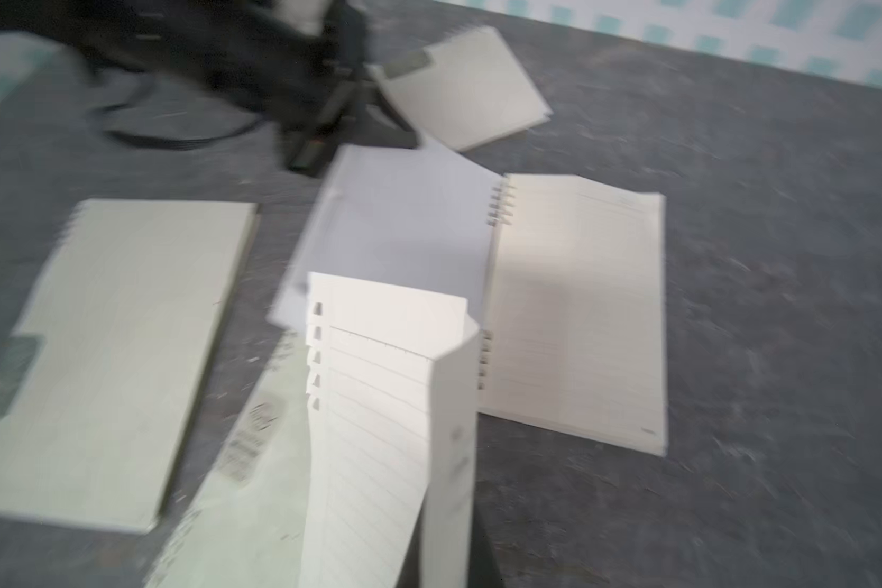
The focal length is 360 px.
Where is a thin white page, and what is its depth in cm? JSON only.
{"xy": [576, 368], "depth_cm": 28.8}
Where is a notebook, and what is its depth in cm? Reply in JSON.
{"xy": [68, 439], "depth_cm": 28.3}
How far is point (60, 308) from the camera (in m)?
0.33
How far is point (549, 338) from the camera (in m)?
0.30
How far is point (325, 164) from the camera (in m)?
0.28
